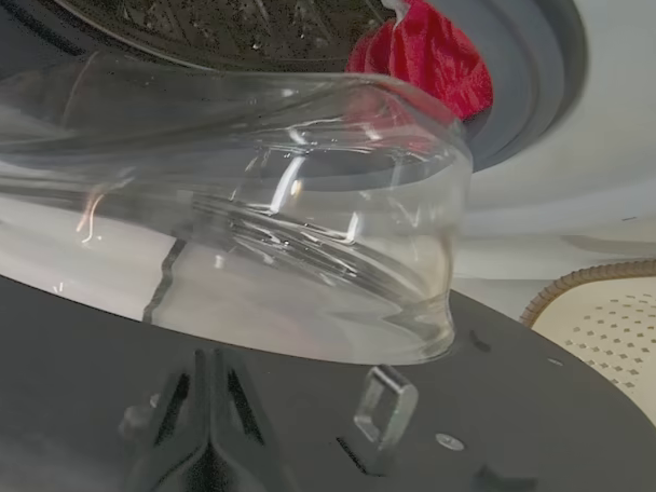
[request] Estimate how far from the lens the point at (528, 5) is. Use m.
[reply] Roughly 0.216 m.
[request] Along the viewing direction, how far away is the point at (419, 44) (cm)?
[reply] That's 32.6 cm.
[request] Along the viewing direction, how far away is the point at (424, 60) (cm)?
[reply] About 32.5 cm from the camera.
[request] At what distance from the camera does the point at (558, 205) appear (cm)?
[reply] Its depth is about 39.3 cm.
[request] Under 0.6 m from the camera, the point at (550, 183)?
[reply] Yes.
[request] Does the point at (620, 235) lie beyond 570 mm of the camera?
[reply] No.
